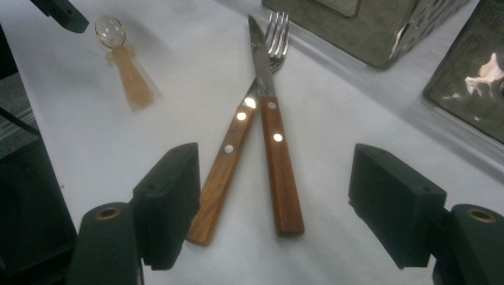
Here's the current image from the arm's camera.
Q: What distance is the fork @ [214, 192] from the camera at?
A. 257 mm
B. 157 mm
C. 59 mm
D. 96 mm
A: B
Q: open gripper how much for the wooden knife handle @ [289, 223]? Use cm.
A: 1.3 cm.
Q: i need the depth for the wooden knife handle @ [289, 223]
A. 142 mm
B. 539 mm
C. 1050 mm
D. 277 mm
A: A
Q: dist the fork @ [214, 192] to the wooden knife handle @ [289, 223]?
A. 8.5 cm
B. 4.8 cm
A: B
